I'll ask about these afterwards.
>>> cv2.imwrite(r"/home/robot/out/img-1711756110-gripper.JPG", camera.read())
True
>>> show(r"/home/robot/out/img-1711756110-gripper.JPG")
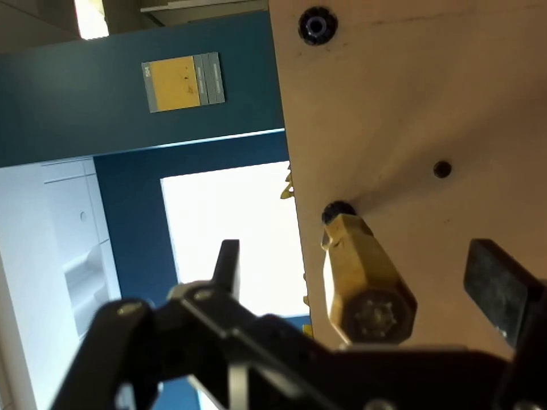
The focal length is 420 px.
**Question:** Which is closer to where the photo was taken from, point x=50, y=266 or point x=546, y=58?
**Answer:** It's point x=546, y=58.

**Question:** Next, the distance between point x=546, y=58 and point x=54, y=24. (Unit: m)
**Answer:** Around 3.70 m.

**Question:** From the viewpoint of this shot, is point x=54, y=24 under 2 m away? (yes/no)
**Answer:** No.

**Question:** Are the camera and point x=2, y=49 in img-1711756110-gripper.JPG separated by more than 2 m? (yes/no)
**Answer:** Yes.

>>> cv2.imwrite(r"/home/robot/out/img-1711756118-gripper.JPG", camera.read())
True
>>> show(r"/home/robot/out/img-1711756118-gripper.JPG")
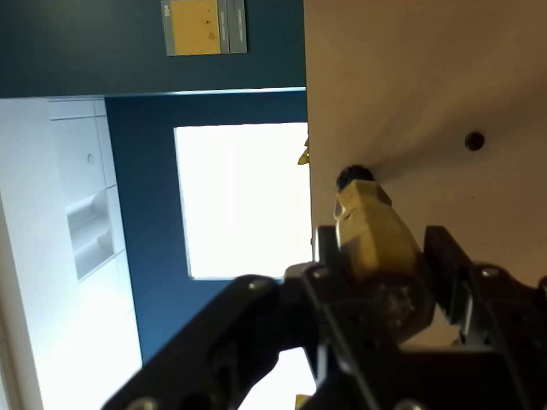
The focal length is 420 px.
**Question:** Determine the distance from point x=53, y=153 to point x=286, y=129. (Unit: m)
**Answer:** It's about 1.61 m.

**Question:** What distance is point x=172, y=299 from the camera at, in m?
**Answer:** That's 4.10 m.

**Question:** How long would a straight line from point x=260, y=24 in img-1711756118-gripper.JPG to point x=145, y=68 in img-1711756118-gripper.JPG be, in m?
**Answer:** About 0.56 m.

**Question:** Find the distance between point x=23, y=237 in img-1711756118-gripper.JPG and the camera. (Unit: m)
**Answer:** The depth is 2.73 m.

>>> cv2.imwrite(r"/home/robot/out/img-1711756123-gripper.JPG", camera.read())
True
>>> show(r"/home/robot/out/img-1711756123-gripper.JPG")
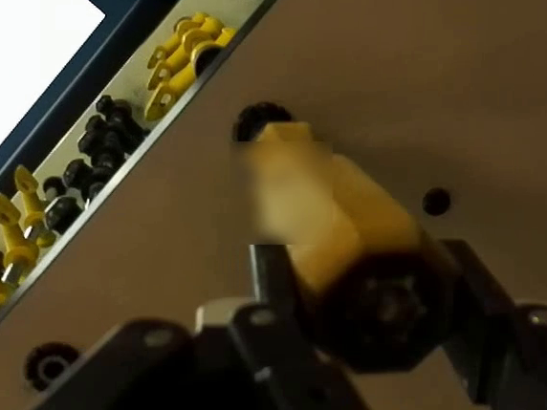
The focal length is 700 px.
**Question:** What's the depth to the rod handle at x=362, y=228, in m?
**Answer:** 0.14 m.

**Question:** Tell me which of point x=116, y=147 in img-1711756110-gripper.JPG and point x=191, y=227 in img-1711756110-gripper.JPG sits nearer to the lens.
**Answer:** Point x=116, y=147 in img-1711756110-gripper.JPG is closer to the camera.

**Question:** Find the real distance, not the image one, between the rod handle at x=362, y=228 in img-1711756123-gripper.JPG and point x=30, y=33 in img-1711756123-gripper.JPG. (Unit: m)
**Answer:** Roughly 3.08 m in a straight line.

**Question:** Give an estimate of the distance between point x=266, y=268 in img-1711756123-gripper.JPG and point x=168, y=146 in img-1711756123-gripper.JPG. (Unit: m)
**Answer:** approx 0.16 m

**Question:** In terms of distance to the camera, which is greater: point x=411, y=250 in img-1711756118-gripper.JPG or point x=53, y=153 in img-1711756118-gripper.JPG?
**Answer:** I think point x=53, y=153 in img-1711756118-gripper.JPG.

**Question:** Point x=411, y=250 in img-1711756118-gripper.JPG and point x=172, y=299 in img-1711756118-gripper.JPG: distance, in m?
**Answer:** 4.18 m or so.

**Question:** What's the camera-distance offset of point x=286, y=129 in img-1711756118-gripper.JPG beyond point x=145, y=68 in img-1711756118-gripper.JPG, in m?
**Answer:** Estimated 1.18 m.

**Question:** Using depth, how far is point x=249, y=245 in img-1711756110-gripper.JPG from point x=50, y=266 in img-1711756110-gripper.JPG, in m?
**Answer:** Straight line: 1.46 m.

